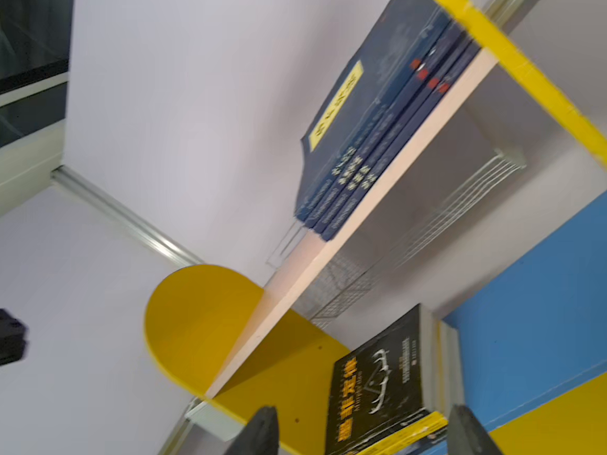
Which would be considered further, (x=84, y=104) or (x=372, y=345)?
(x=84, y=104)

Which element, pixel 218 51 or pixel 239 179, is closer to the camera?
pixel 218 51

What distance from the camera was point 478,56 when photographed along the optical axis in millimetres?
209

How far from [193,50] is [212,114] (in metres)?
0.105

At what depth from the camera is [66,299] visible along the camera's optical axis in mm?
831

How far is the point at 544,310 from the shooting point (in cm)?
37.9

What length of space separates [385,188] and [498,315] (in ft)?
0.978

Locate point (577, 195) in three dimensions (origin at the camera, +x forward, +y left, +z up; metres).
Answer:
(0.500, -0.441, 0.048)

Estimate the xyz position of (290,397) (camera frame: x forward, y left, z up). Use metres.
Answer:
(0.548, 0.015, -0.241)

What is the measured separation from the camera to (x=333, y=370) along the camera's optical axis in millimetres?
605

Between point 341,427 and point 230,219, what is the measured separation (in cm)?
49.2

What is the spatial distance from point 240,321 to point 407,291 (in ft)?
1.202

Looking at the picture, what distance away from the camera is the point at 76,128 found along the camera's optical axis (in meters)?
0.866

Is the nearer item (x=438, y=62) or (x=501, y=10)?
(x=438, y=62)

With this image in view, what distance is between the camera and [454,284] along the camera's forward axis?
692 millimetres

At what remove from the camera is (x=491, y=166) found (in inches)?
14.75

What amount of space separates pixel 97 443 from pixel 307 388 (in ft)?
1.414

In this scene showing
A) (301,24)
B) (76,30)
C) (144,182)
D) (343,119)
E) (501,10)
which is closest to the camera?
(343,119)

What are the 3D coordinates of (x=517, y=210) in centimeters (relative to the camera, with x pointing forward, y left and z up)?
(55.4, -37.0, 2.8)

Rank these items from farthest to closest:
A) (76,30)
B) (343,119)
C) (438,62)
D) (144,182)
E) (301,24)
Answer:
(144,182) > (76,30) > (301,24) > (343,119) > (438,62)

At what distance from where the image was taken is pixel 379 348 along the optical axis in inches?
20.52

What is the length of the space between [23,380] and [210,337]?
0.423 meters

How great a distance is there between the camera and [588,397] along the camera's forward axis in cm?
39.8
